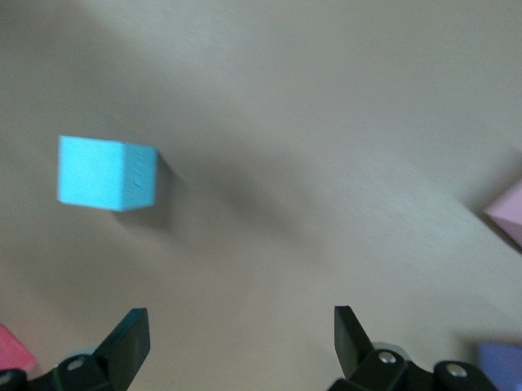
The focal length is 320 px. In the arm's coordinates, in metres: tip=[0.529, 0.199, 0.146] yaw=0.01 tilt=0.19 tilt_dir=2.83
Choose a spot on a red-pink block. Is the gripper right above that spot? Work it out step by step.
Red-pink block: at (504, 211)
Where the gripper would land: (278, 248)
Gap right in the picture: about 0.200 m
Gap up in the picture: about 0.036 m
Picture right, in the arm's axes = (cos(yaw), sin(yaw)) = (cos(0.01), sin(0.01)) = (1.000, 0.010)
Picture up, in the arm's axes = (-sin(yaw), cos(yaw)) = (-0.010, 1.000)
Move = gap right * picture right + gap up * picture up = 0.200 * (1.000, 0.010) + 0.036 * (-0.010, 1.000) = (0.200, 0.038) m
New position = tip + move = (0.529, 0.199) + (0.200, 0.038) = (0.729, 0.237) m
Length of the move = sqrt(0.200^2 + 0.038^2) = 0.204 m
Lined up (within 0.02 m)? 0.204 >= 0.02, so no
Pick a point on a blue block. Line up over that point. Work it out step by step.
Blue block: at (103, 174)
Where the gripper would land: (278, 248)
Gap right in the picture: about -0.139 m
Gap up in the picture: about 0.074 m
Picture right, in the arm's axes = (cos(yaw), sin(yaw)) = (cos(0.01), sin(0.01)) = (1.000, 0.010)
Picture up, in the arm's axes = (-sin(yaw), cos(yaw)) = (-0.010, 1.000)
Move = gap right * picture right + gap up * picture up = -0.139 * (1.000, 0.010) + 0.074 * (-0.010, 1.000) = (-0.140, 0.073) m
New position = tip + move = (0.529, 0.199) + (-0.140, 0.073) = (0.389, 0.272) m
Length of the move = sqrt((-0.140)^2 + 0.073^2) = 0.158 m
Already lined up (within 0.02 m)? 0.158 >= 0.02, so no
